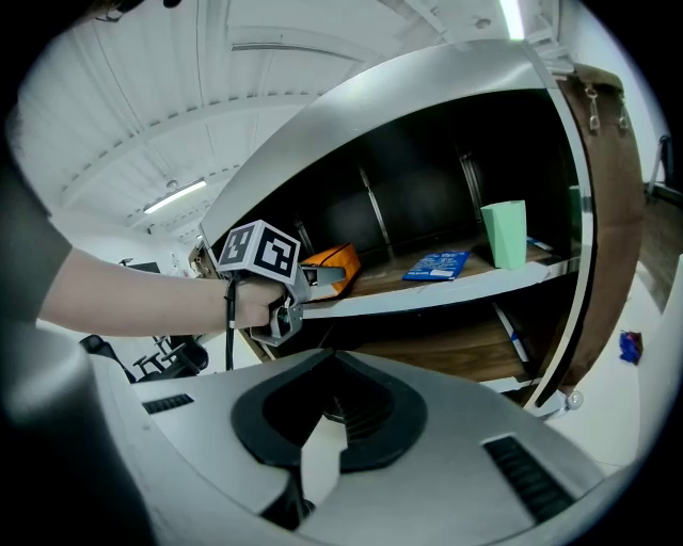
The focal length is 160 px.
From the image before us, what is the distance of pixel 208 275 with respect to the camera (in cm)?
48.1

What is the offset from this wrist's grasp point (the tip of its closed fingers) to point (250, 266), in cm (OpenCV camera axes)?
(-9.0, -5.9, 5.5)

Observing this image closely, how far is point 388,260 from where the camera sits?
0.442 meters

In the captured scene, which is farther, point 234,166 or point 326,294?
point 234,166

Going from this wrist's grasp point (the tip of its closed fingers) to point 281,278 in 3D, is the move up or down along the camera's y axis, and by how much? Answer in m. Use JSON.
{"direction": "up", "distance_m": 0.044}

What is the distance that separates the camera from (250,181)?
9.20 inches

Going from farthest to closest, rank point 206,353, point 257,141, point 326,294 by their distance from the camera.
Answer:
point 257,141, point 206,353, point 326,294

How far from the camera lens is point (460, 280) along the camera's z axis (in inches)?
8.36

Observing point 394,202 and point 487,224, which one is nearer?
point 487,224

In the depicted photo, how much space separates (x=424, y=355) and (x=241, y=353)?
1920 mm

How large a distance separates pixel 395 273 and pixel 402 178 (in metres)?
0.394

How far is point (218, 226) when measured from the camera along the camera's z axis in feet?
1.044

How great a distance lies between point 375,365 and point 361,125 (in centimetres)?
23.0

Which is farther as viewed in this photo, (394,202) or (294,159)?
(394,202)

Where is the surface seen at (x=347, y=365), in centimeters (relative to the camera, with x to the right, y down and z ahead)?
(0.5, 5.6, 8.7)

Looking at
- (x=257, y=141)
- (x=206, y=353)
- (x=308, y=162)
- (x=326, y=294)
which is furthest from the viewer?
(x=257, y=141)

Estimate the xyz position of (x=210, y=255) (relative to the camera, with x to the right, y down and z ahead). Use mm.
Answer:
(-365, -46, 384)

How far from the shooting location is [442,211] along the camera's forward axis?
0.499 m

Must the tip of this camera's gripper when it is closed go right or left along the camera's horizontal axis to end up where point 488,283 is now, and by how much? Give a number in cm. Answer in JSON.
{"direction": "right", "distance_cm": 22.6}

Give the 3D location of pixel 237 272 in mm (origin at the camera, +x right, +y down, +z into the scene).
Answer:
(-129, 1, 183)

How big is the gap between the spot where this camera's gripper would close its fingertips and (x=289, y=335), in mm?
140

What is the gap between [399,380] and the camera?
0.223 feet

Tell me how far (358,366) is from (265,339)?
0.188 meters

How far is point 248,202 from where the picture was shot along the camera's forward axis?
25.3cm

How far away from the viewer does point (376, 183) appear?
55.3 cm

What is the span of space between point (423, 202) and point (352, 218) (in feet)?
0.914

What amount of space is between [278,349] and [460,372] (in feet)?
1.793
